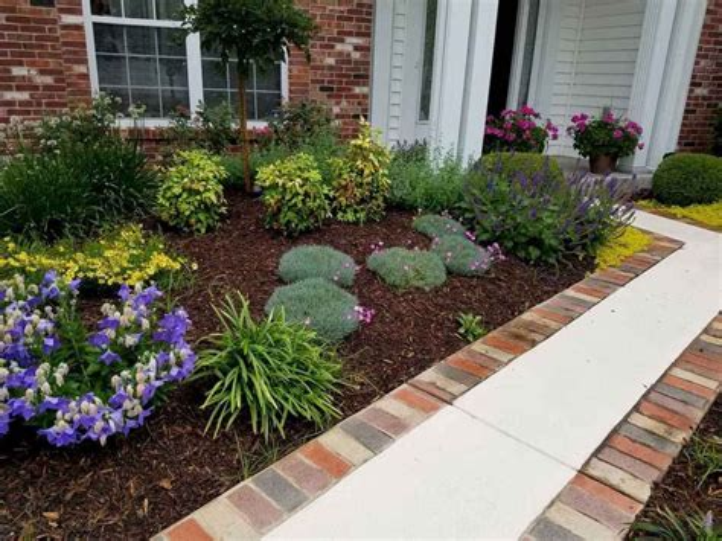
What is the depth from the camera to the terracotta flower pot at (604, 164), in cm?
697.3
